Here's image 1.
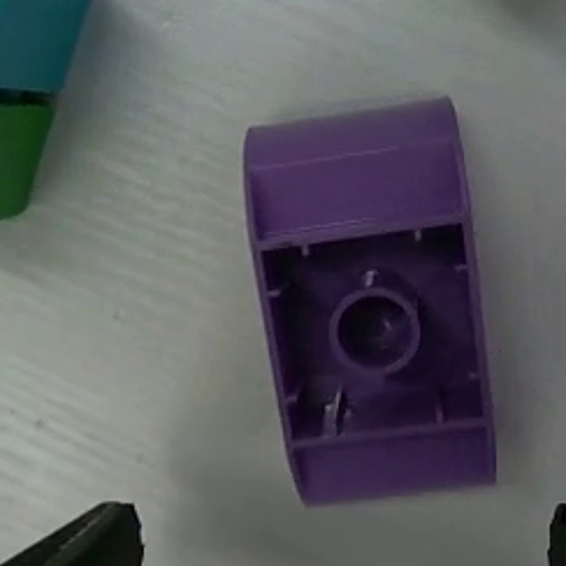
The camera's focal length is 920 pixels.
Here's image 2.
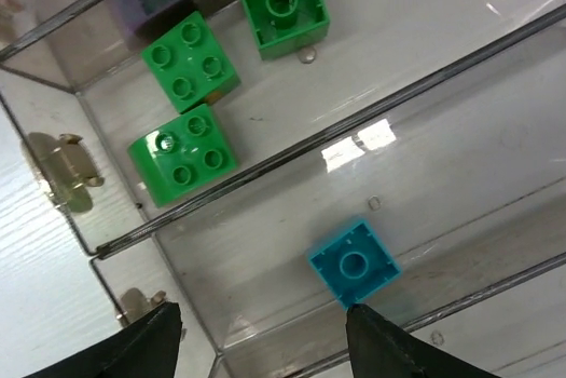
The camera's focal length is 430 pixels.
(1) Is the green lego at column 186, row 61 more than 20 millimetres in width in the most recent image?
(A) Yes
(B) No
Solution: A
